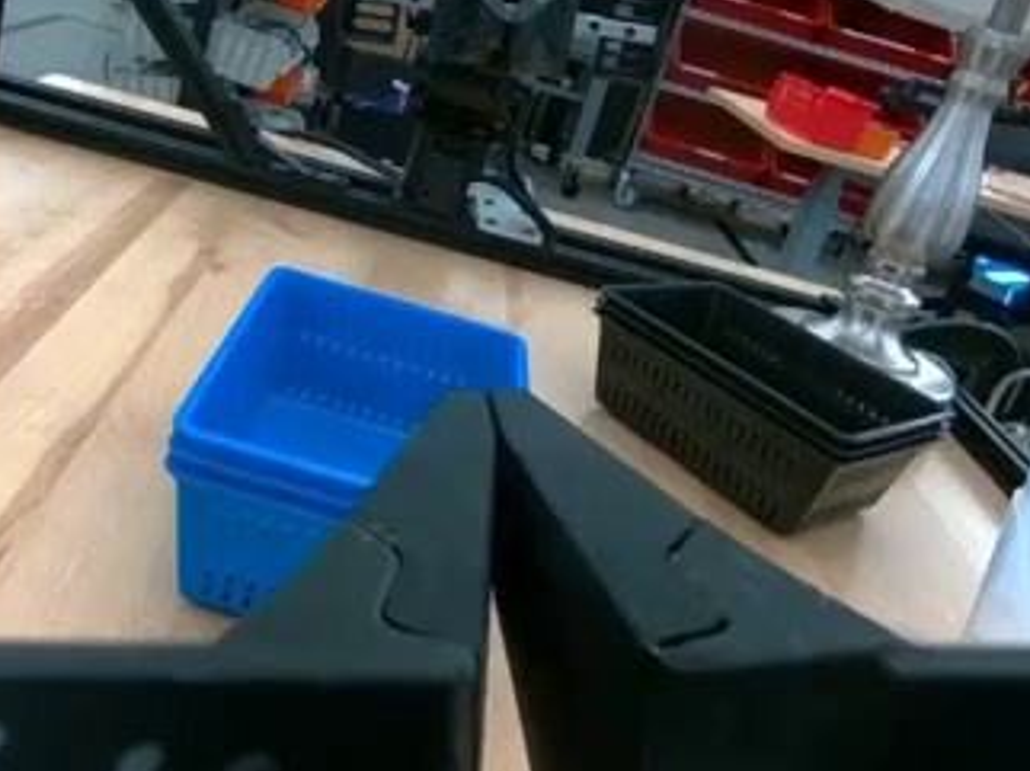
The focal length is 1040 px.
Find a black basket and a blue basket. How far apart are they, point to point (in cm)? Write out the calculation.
Black basket: pixel (766, 407), depth ~ 47.4 cm
Blue basket: pixel (337, 363), depth ~ 44.8 cm
Difference in the image plane ~ 19.7 cm
Depth difference = 47.4 - 44.8 = 2.6 cm
Total distance = sqrt(difference in the image plane**2 + depth difference**2) = sqrt(19.7**2 + 2.6**2) = 19.9 cm
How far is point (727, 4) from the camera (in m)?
4.064
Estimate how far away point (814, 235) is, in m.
2.859
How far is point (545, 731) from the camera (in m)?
0.080
